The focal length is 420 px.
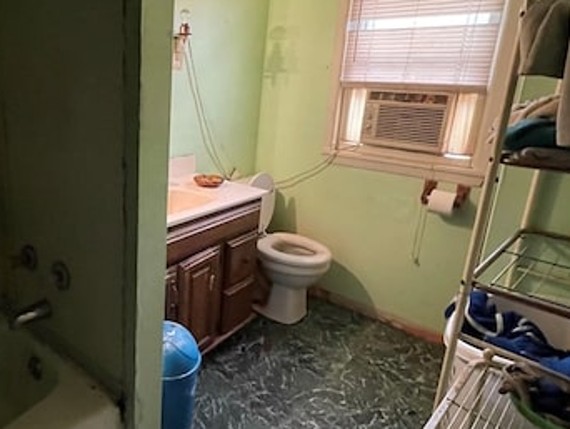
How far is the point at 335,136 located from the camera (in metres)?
2.63

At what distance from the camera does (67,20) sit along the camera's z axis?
39.5 inches

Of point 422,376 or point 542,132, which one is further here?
point 422,376

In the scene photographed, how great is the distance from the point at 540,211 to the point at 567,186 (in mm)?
122

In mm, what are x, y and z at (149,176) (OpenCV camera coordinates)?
(-354, -99, 1031)

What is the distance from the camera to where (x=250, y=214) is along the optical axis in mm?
2210

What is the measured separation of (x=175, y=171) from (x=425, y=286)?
150 centimetres

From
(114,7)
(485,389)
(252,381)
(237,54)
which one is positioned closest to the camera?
(114,7)

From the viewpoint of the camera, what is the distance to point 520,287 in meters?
1.92

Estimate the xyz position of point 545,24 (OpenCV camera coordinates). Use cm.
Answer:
(56, -43, 108)

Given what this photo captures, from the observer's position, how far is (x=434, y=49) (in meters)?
2.34

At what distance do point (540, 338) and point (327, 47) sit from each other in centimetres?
173

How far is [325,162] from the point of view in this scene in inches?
105

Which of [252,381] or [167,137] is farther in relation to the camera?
[252,381]

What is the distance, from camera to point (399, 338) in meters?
2.57

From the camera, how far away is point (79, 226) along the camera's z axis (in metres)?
1.17

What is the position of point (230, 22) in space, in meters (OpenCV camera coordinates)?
(-0.33, -1.08, 2.33)

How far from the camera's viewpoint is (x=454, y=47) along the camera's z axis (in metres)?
2.29

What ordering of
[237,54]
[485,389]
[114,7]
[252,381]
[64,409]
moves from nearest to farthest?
[114,7]
[64,409]
[485,389]
[252,381]
[237,54]

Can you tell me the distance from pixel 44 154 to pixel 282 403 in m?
1.42

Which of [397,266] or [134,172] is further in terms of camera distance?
[397,266]

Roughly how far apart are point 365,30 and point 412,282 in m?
1.41

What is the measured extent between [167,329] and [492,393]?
98 centimetres
